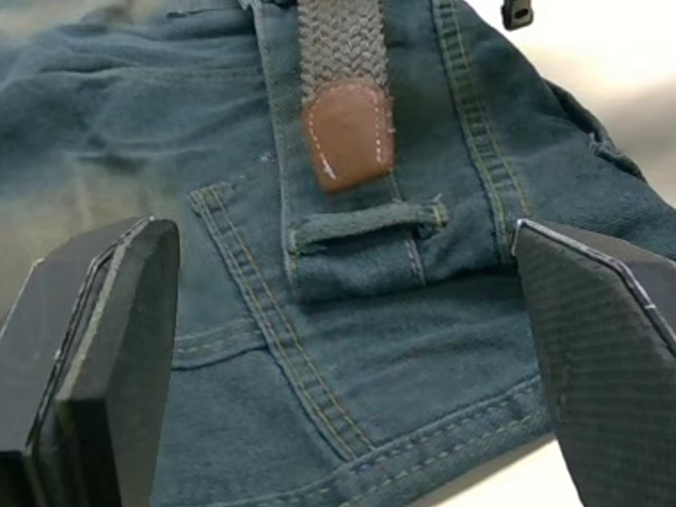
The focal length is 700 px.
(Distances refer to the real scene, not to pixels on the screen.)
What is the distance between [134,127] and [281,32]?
0.081 m

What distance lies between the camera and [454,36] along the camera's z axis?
12.13 inches

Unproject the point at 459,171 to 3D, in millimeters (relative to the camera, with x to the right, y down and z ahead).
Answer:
(44, -30, 255)

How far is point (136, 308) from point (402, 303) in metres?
0.159

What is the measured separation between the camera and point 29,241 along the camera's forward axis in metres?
0.269

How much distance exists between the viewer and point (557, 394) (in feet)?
0.290

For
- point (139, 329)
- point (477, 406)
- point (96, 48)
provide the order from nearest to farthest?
point (139, 329), point (477, 406), point (96, 48)

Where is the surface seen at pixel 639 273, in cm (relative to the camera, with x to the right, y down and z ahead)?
(3.1, 0.2, 7.4)

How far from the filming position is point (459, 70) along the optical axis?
29.4cm

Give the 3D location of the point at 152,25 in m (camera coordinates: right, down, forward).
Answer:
(-0.109, -0.133, 0.397)

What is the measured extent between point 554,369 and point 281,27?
0.875 ft

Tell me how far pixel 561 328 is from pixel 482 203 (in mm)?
159

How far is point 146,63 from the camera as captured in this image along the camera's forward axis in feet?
1.188

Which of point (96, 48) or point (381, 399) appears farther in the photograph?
point (96, 48)

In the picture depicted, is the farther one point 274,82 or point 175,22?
point 175,22

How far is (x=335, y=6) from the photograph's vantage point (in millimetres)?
249

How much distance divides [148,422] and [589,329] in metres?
0.048

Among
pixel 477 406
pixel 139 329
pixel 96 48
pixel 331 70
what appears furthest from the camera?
pixel 96 48

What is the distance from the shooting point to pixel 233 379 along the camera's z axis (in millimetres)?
207

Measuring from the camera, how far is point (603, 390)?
0.247ft

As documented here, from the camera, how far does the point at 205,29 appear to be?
0.382 metres

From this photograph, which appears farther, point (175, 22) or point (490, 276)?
point (175, 22)

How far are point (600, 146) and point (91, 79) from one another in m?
0.236
